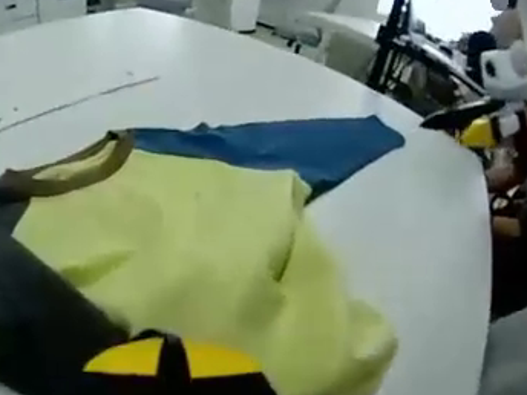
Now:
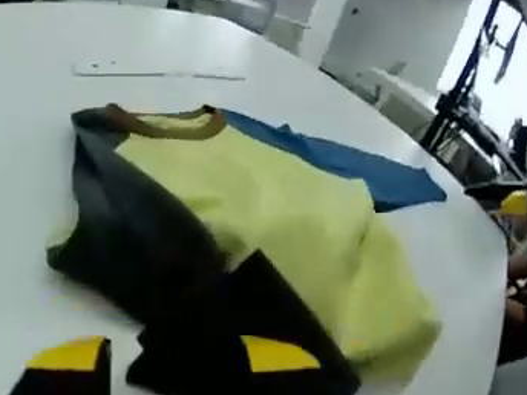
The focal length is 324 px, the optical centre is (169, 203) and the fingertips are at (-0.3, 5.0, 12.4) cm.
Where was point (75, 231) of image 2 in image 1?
out of view
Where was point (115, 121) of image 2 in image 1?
[14, 190]
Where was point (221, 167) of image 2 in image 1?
[127, 207]
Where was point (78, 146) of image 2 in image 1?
out of view
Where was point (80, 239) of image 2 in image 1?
out of view
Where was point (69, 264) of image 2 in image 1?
out of view
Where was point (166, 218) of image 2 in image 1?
[53, 307]
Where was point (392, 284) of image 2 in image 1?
[324, 313]
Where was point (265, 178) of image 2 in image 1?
[175, 206]
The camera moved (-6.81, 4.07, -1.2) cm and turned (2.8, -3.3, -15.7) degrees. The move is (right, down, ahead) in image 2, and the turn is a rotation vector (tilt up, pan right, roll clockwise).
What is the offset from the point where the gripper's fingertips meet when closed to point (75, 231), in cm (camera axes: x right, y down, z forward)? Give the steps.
Match in image 1: out of view, so can't triangulate
Depth: about 15.9 cm
Right of the camera: about -4.8 cm
Down from the camera: about 1.4 cm
From the fingertips = (right, down, depth) - fingertips = (-4.8, 1.4, 15.9) - (-0.3, 5.0, 12.4) = (-4.5, -3.6, 3.5) cm
If I closed now, would that point be between the fingertips? no
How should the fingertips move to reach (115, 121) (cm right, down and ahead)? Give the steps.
Match in image 1: (14, 190)
Lens distortion: too large to triangulate
Depth: about 29.2 cm
Right of the camera: about -5.0 cm
Down from the camera: about -7.6 cm
From the fingertips = (right, down, depth) - fingertips = (-5.0, -7.6, 29.2) - (-0.3, 5.0, 12.4) = (-4.7, -12.6, 16.8) cm
If I closed now, would that point be between the fingertips? no
